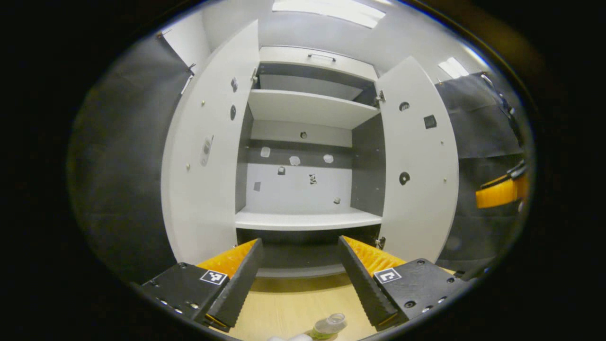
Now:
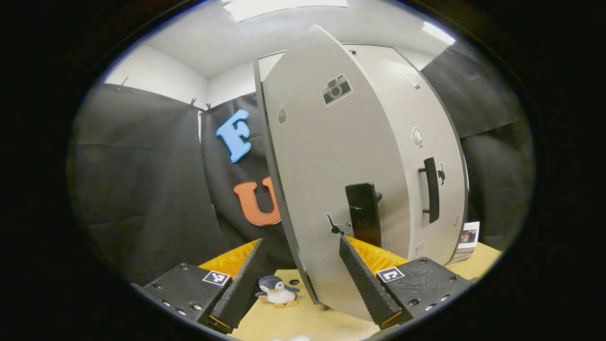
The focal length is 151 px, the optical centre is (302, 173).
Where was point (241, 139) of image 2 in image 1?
hidden
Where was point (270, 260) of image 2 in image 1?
hidden
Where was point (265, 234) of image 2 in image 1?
hidden
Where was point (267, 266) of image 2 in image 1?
hidden
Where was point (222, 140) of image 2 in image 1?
hidden
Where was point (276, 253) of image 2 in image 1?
hidden
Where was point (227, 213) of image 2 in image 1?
hidden
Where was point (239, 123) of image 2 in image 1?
hidden
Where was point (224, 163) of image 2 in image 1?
hidden
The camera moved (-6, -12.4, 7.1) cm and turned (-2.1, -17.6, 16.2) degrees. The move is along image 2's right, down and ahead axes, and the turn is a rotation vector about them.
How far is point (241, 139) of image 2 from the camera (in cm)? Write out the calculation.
In image 1: hidden, so can't triangulate
Estimated depth ≈ 87.3 cm
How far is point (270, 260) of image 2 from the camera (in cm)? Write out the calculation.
In image 1: hidden, so can't triangulate
Estimated depth ≈ 82.1 cm
